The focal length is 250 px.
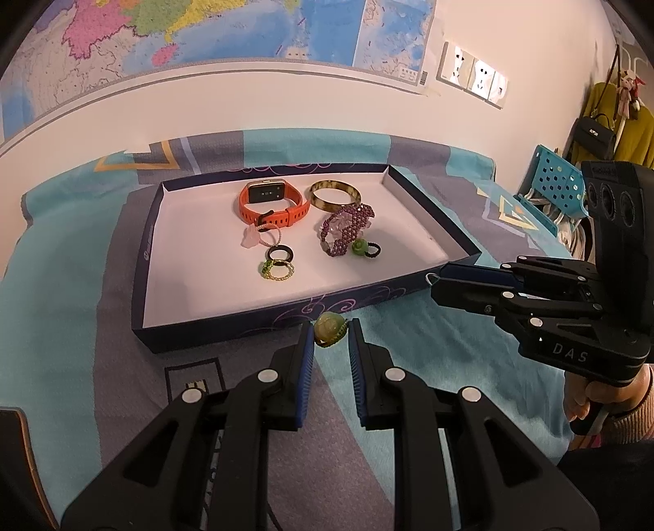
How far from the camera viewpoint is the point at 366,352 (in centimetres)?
9.2

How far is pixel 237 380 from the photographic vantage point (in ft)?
0.447

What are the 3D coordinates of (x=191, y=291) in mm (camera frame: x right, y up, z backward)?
(-105, -22, -171)

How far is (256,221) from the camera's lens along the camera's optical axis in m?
0.223

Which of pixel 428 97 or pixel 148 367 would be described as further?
pixel 428 97

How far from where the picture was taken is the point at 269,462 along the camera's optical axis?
10.4 cm

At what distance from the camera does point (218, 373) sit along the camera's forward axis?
0.136 m

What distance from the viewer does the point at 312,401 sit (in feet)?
0.446

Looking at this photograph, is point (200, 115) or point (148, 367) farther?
point (200, 115)

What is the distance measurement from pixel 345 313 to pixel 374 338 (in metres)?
0.029

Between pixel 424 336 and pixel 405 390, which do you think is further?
pixel 424 336

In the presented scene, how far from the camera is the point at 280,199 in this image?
0.270 meters

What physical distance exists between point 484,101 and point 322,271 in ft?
1.848

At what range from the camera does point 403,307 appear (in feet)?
0.650

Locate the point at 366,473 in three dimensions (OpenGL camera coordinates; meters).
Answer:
(0.022, -0.122, -0.106)

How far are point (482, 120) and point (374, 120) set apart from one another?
1.030ft

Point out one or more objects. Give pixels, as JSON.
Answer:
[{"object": "green bead ring", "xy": [330, 329]}]

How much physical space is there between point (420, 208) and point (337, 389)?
233 mm
